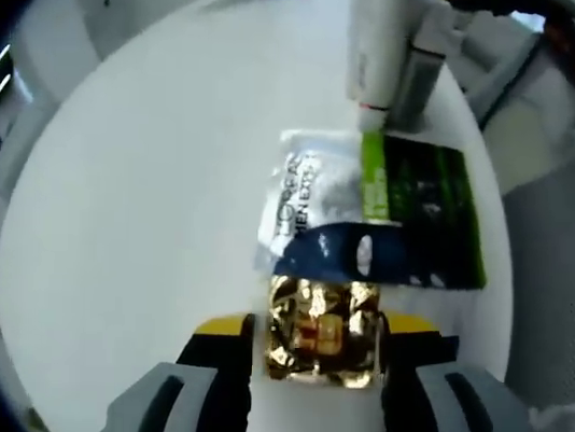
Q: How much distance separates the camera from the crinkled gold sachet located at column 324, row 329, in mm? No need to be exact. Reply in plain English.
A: The camera's distance to the crinkled gold sachet located at column 324, row 329 comes out to 117 mm.
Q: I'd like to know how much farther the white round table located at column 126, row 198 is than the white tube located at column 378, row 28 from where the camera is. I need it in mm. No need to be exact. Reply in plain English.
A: Relative to the camera, the white round table located at column 126, row 198 is deeper than the white tube located at column 378, row 28 by 89 mm.
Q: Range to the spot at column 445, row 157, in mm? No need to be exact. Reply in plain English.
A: The distance from the camera to the spot at column 445, row 157 is 153 mm.
